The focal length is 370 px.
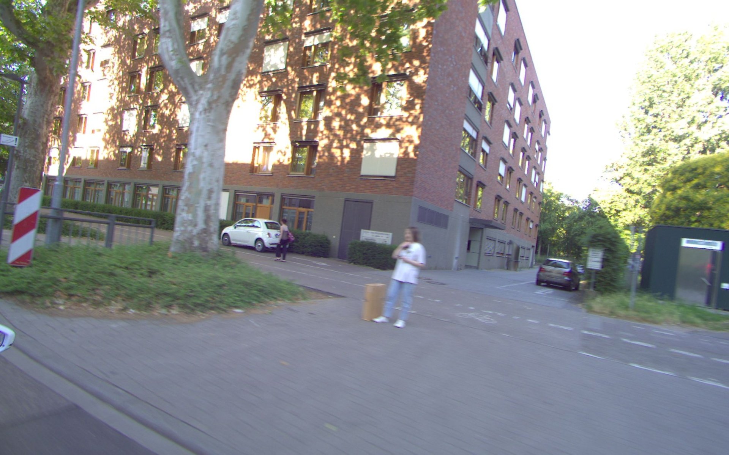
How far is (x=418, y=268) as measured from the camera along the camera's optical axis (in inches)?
250

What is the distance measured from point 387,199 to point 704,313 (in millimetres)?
12088

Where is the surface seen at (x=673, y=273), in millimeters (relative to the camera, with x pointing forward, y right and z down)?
(14231, 11674, 1297)

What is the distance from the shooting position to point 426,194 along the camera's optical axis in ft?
61.5

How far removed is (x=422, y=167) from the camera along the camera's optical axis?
18.1m

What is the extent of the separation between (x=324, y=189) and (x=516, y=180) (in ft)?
80.4

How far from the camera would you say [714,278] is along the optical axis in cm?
1366

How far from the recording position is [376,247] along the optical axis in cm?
1612

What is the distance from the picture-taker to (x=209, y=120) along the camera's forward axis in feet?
24.0

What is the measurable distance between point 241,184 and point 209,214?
1708 cm

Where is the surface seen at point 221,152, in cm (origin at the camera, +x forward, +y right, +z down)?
(765, -294, -167)

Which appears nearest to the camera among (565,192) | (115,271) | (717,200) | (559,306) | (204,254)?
(115,271)

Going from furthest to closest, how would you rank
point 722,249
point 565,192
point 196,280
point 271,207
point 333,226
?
point 565,192 > point 271,207 > point 333,226 > point 722,249 > point 196,280

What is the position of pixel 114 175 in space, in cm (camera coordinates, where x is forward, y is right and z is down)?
(3222, -2168, -516)

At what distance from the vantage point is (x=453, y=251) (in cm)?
2319

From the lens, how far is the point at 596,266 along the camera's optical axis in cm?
1338

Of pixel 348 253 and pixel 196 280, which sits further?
pixel 348 253

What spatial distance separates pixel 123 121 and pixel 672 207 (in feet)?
150

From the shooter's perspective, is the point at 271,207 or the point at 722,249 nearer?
the point at 722,249

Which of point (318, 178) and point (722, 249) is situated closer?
point (722, 249)

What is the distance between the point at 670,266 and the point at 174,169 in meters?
29.7

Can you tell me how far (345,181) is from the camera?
1944 centimetres

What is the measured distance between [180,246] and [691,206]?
35595 millimetres
